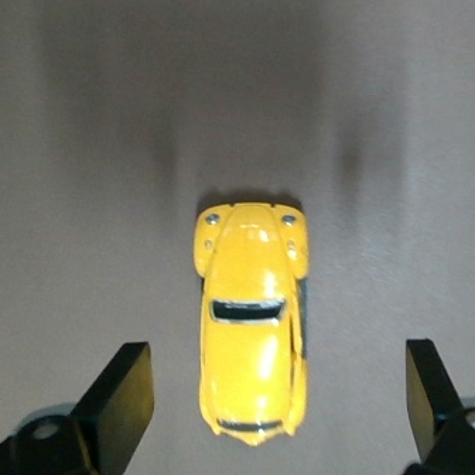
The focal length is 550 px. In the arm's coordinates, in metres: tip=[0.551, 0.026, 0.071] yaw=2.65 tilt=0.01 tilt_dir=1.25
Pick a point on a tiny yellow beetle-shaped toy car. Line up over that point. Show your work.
Tiny yellow beetle-shaped toy car: pixel (249, 339)
Spot straight below the gripper: (285, 309)
Error right in the image ≈ -0.013 m
Error up in the image ≈ -0.010 m
Image right, in the arm's axes = (cos(yaw), sin(yaw)) = (cos(2.65), sin(2.65)) = (-0.882, 0.472)
Image up, in the arm's axes = (-sin(yaw), cos(yaw)) = (-0.472, -0.882)
Move = error right * image right + error up * image up = -0.013 * (-0.882, 0.472) + (-0.010) * (-0.472, -0.882) = (0.016, 0.003) m
Target = tip + move = (0.551, 0.026) + (0.016, 0.003) = (0.567, 0.029) m
Distance to move = sqrt(0.016^2 + 0.003^2) = 0.016 m
Lined up to begin with (within 0.02 m)? 0.016 < 0.02, so yes
